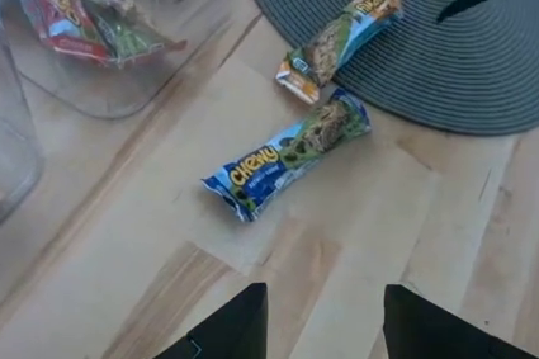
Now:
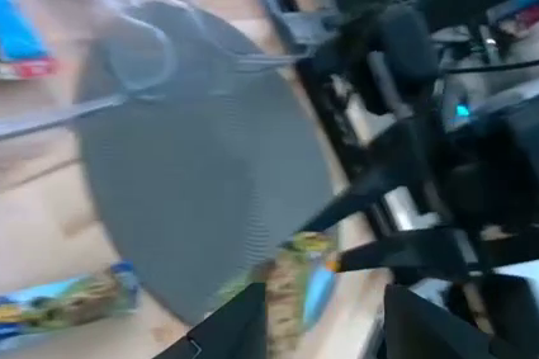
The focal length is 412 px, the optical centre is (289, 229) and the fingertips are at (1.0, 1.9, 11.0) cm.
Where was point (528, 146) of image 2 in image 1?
out of view
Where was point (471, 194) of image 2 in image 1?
out of view
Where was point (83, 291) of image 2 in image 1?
[317, 121]
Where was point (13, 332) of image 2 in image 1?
[281, 169]
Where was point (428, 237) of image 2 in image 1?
out of view
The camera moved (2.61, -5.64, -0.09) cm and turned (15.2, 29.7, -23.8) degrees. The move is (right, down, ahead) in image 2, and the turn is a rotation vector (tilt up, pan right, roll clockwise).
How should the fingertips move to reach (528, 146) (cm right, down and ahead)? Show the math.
Match in image 1: out of view, so can't triangulate
Depth ~ 16.3 cm
Right of the camera = (x - centre x) * depth / focal length = (528 - 289) * 16.3 / 412 = 9.5 cm
Down from the camera = (y - centre y) * depth / focal length = (146 - 229) * 16.3 / 412 = -3.3 cm
From the fingertips = (right, down, depth) - fingertips = (9.5, -3.3, 16.3) - (1.0, 1.9, 11.0) = (8.5, -5.2, 5.3) cm
Between the fingers? no
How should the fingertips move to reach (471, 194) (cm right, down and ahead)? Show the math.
Match in image 1: out of view, so can't triangulate
Depth ~ 21.0 cm
Right of the camera = (x - centre x) * depth / focal length = (471 - 289) * 21.0 / 412 = 9.3 cm
Down from the camera = (y - centre y) * depth / focal length = (194 - 229) * 21.0 / 412 = -1.8 cm
From the fingertips = (right, down, depth) - fingertips = (9.3, -1.8, 21.0) - (1.0, 1.9, 11.0) = (8.3, -3.7, 10.0) cm
Between the fingers? no
